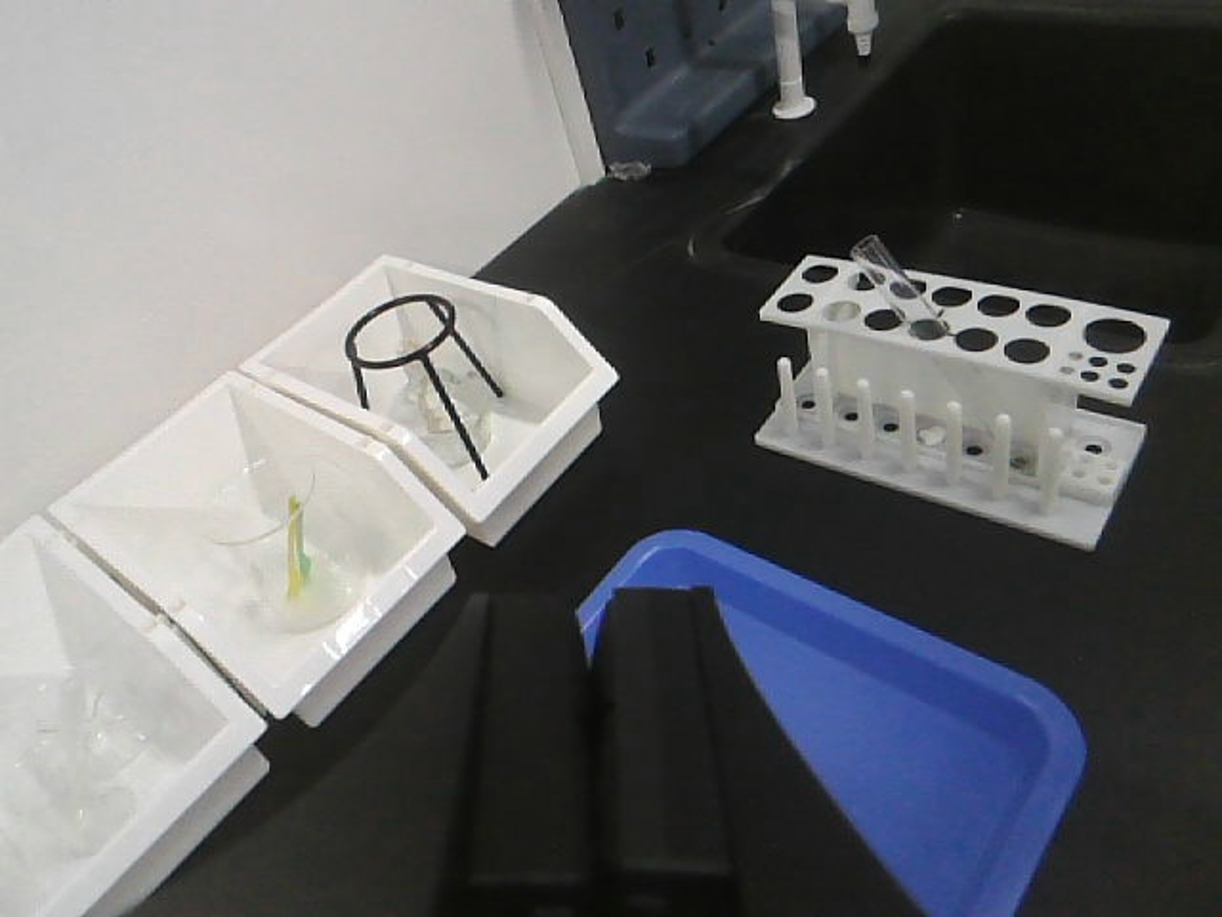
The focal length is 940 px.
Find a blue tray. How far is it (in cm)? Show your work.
Position in the image: (948, 755)
Endpoints: (650, 539), (1045, 845)
Size in pixels = sqrt((1045 - 650)^2 + (845 - 539)^2) = 500 px
True size ≈ 26.0 cm
Distance = focal length * true size / size in pixels = 940 * 26.0 / 500 = 48.9 cm
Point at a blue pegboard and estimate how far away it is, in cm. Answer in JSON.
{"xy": [673, 67], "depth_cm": 103.2}
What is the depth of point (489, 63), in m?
0.88
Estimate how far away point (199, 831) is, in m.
0.55
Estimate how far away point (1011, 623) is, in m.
0.52
